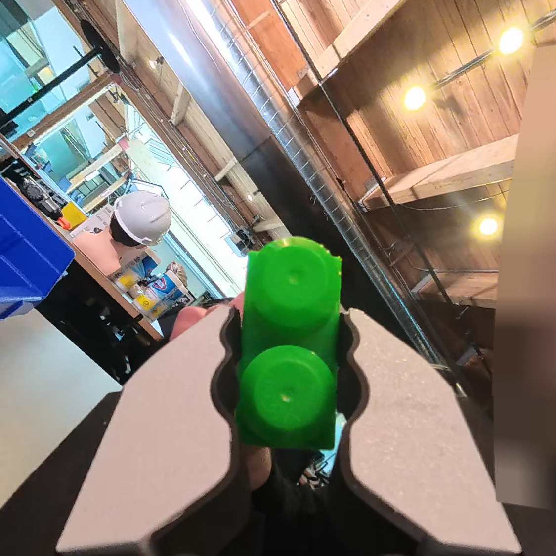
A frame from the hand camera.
Q: Find the distance between the spot at pixel (192,438) and the white hard hat at (142,213). [meters] Digits only.
A: 1.64
Q: camera to the green two-stud block at (293,282) longer than camera to the white hard hat at (142,213)? (yes/no)
A: No.
Q: Are the camera and the spot at pixel (343,75) separated by more than 2m? (yes/no)
A: Yes.
Q: Need to know the nearer one: the spot at pixel (358,202) or the spot at pixel (99,272).
A: spot at pixel (99,272)
